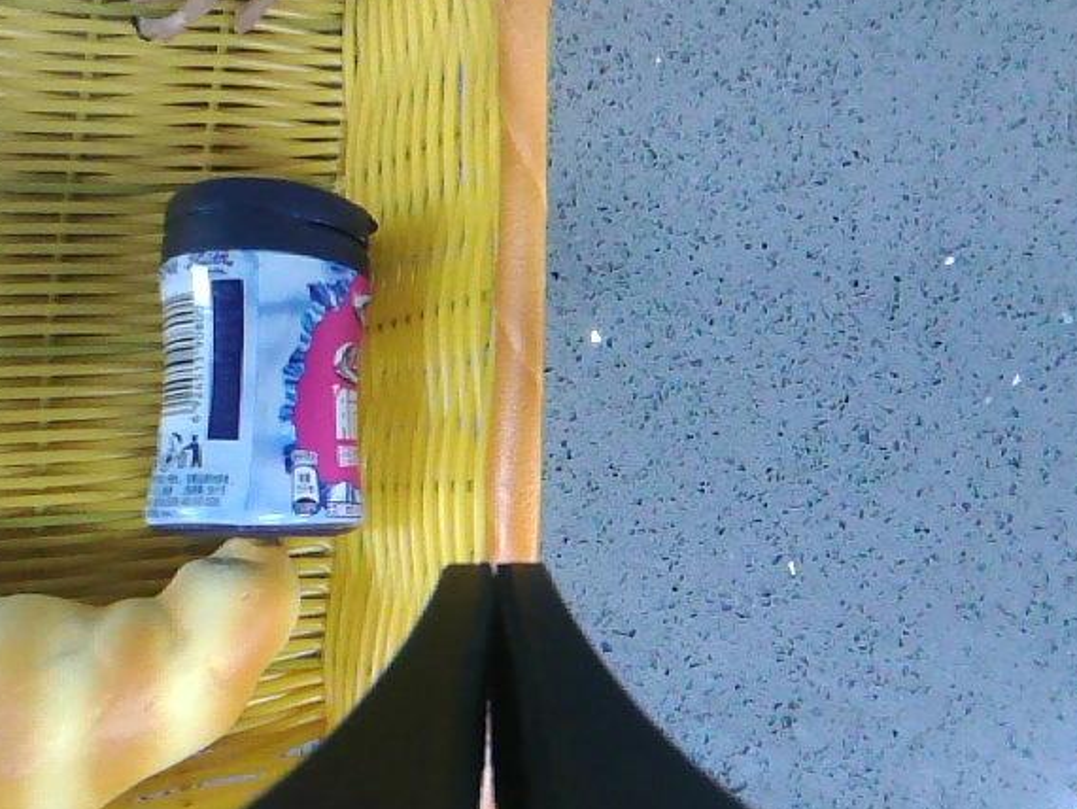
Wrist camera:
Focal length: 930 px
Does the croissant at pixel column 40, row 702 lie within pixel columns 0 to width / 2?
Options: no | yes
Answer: yes
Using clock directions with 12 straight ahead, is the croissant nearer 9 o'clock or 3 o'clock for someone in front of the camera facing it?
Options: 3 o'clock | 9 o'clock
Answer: 3 o'clock
